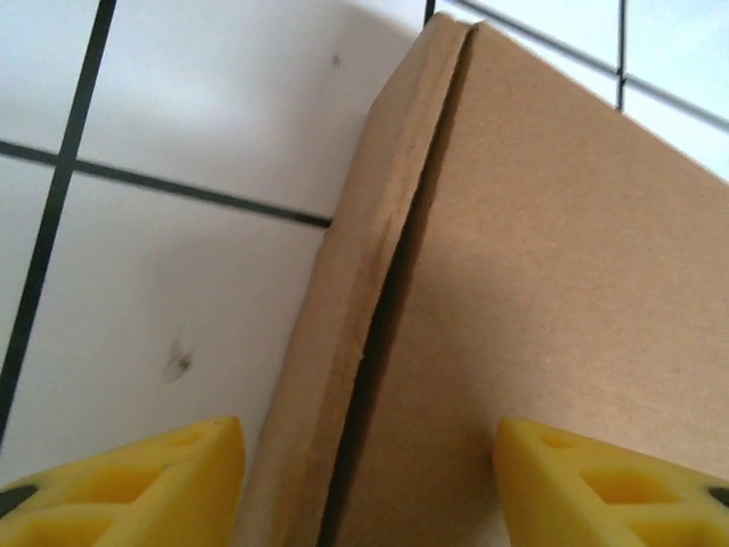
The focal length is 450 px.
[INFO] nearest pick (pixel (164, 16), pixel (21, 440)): pixel (21, 440)
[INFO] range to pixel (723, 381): 126 mm
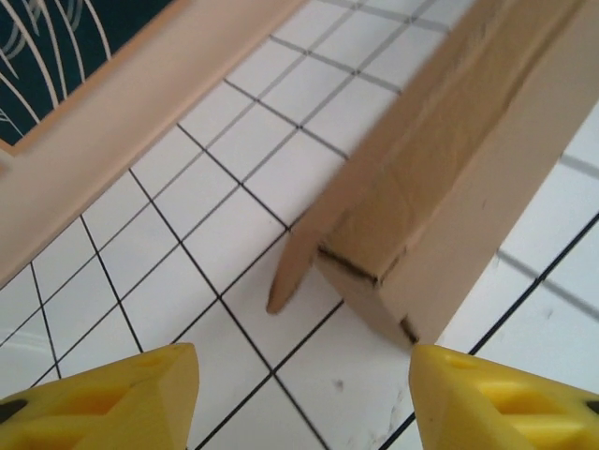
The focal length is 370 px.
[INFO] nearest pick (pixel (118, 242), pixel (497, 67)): pixel (497, 67)
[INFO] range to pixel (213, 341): 356 mm
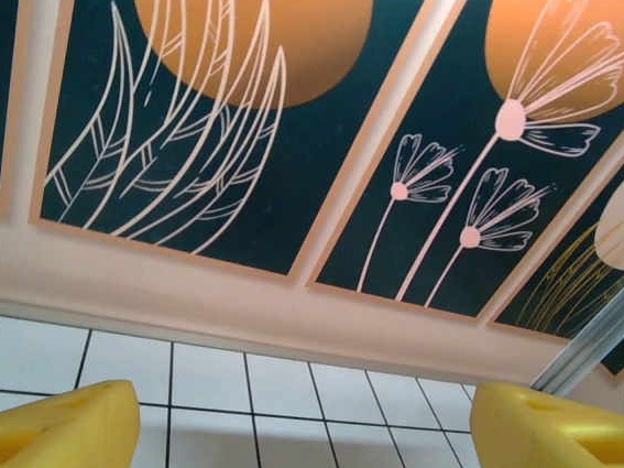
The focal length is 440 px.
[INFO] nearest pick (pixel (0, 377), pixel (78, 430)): pixel (78, 430)
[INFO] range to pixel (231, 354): 585 mm
